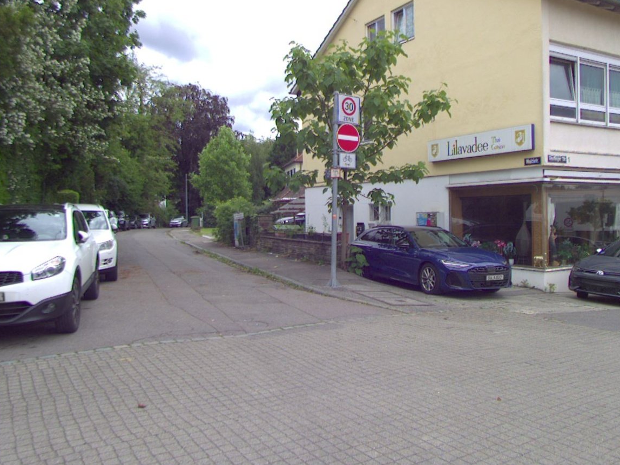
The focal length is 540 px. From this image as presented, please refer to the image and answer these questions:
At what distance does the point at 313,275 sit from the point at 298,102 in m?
3.93

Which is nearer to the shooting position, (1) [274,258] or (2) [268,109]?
(2) [268,109]

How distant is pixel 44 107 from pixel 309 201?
40.2ft

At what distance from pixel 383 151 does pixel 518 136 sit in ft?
11.9

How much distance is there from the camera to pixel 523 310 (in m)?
9.57

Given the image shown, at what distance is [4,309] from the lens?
5.94 meters

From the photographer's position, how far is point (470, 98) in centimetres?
1475

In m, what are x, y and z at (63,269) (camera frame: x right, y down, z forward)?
(-2.91, 0.42, 6.30)

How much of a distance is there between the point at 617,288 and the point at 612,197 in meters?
4.32

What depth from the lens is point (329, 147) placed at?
1296 centimetres

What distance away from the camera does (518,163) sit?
13571 millimetres

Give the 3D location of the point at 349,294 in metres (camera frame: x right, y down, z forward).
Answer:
(0.74, 1.12, 10.29)

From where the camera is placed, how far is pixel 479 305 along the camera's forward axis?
10.1m

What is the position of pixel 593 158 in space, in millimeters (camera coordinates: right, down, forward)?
(7280, -1834, 13878)

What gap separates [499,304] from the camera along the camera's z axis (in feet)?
34.2

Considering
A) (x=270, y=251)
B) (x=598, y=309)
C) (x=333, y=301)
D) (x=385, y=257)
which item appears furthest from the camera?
(x=270, y=251)

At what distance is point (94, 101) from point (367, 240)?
27.9 ft

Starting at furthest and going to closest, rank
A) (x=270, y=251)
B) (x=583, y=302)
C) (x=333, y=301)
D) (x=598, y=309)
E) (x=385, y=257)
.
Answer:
(x=270, y=251), (x=385, y=257), (x=583, y=302), (x=598, y=309), (x=333, y=301)

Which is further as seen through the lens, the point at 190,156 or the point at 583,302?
the point at 190,156

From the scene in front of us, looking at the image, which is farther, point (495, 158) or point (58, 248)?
point (495, 158)

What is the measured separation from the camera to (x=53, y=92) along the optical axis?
12.7 m

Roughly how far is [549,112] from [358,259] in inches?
226

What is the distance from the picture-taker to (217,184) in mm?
44683
